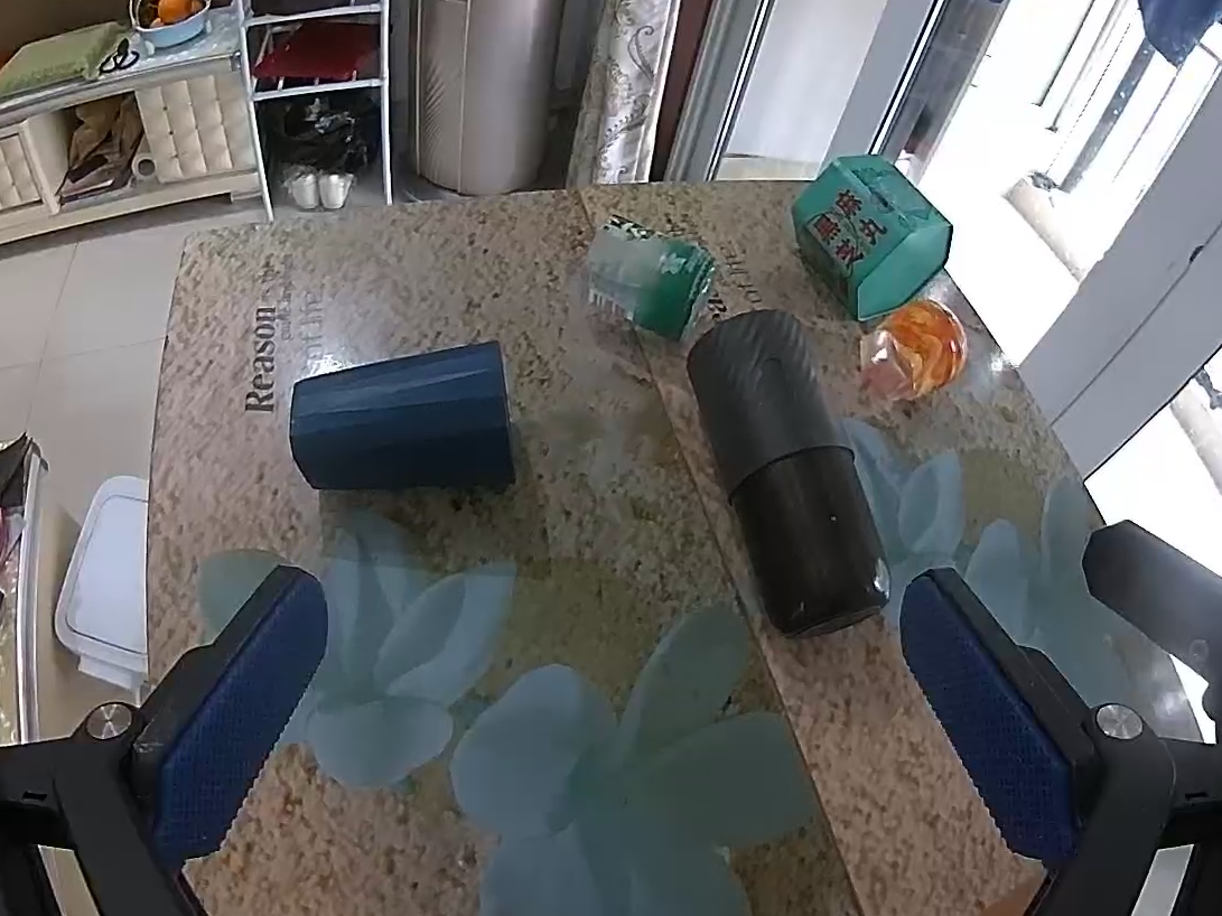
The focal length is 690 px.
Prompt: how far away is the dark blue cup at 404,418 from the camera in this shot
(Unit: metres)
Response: About 0.33 metres

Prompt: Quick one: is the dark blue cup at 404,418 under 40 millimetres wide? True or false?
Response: False

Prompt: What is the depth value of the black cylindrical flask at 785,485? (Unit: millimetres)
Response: About 346 millimetres

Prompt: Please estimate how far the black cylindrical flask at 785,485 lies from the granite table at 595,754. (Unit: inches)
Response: About 7 inches

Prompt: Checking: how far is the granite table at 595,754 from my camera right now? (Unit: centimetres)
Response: About 30 centimetres

